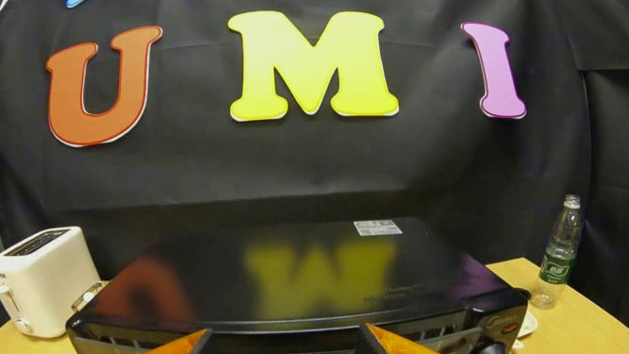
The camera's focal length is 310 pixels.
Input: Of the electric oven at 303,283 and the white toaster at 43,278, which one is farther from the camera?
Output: The white toaster sits farther back.
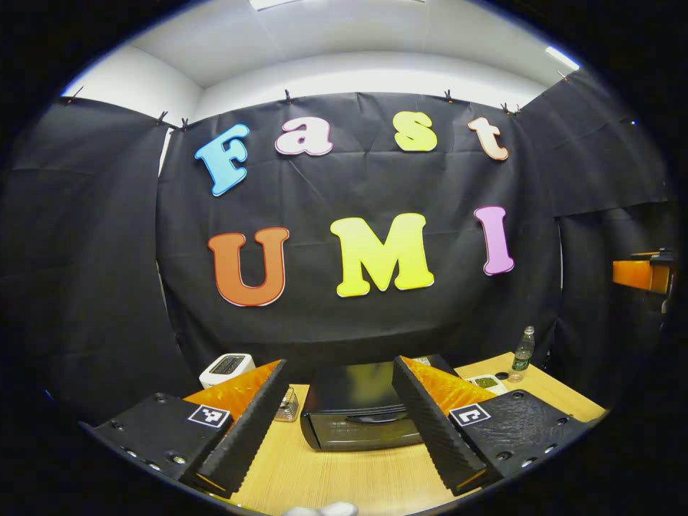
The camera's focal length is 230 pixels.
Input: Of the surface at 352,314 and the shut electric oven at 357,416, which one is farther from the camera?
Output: The surface at 352,314 sits farther back.
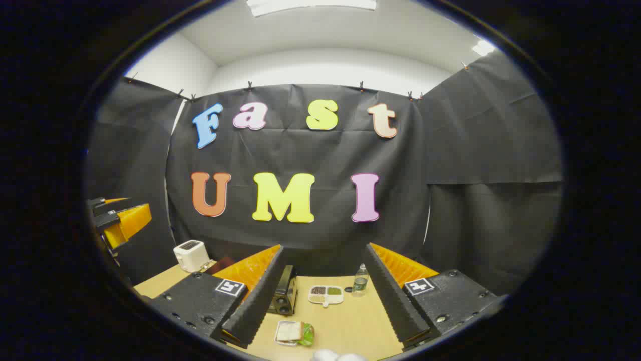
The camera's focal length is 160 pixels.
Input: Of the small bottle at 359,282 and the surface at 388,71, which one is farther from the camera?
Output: The surface at 388,71 sits farther back.
